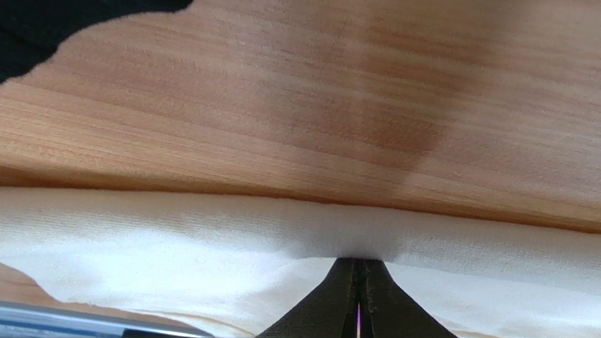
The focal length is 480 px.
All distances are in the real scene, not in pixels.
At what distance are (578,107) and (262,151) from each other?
0.207 feet

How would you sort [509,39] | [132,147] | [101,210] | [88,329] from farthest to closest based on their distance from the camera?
[88,329], [101,210], [132,147], [509,39]

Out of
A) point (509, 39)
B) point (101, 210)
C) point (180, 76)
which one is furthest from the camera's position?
point (101, 210)

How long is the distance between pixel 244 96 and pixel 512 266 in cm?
8.9

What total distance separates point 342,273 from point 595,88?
66mm

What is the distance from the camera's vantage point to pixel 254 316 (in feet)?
0.639

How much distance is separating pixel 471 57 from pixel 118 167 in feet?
0.299

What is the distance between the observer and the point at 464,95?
0.079m

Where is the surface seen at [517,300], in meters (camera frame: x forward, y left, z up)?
(0.147, -0.070, -0.042)

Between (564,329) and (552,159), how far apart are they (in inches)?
3.99

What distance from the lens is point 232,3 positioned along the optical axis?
70 mm

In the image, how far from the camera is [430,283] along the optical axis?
0.146 meters

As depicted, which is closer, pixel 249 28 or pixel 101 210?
pixel 249 28

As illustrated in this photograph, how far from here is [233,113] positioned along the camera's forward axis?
0.314 feet

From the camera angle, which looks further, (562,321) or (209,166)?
(562,321)

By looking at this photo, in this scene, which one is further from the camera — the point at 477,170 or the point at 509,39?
the point at 477,170

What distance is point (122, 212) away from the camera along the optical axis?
13.8cm

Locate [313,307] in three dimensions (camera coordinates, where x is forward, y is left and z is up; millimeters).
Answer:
(92, -3, -27)

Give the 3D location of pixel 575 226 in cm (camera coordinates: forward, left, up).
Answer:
(11.7, -7.2, -1.5)

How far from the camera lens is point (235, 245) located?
0.454 feet

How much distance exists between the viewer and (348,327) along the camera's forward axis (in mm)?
82

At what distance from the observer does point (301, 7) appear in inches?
2.70

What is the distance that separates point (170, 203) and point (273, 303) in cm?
6.3
